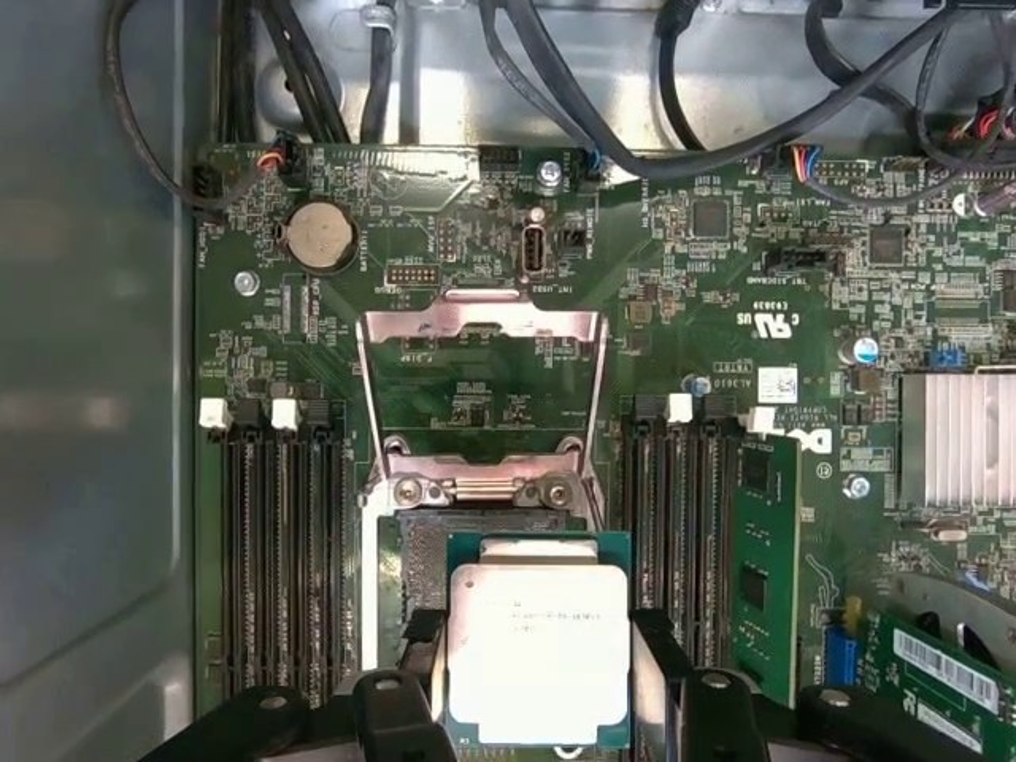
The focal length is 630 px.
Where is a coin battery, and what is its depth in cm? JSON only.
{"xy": [319, 237], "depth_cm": 19.0}
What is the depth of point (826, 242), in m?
0.20
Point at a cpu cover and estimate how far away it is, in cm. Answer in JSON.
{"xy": [484, 311], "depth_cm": 19.8}
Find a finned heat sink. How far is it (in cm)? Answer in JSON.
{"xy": [953, 437], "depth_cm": 19.3}
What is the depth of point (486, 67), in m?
0.21
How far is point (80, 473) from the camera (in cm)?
14.4
